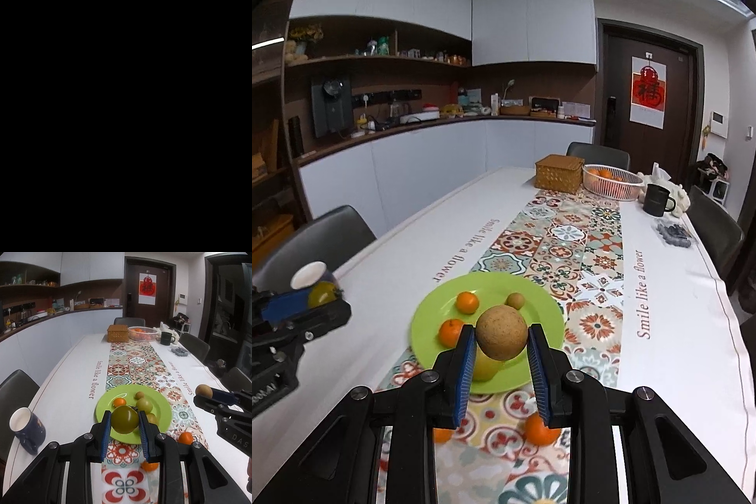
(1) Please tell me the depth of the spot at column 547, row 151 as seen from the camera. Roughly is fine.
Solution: approximately 1.78 meters
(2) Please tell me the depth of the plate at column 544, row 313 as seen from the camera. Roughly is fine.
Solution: approximately 0.34 meters
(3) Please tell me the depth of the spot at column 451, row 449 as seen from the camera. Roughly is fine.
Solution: approximately 0.19 meters
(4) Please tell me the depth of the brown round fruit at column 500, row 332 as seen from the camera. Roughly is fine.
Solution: approximately 0.10 meters
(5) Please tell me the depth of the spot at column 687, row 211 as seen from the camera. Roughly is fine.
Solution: approximately 0.72 meters
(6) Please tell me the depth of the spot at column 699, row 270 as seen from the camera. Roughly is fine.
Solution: approximately 0.45 meters
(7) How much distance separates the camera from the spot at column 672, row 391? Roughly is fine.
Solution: approximately 0.23 meters
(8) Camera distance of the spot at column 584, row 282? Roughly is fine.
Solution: approximately 0.42 meters
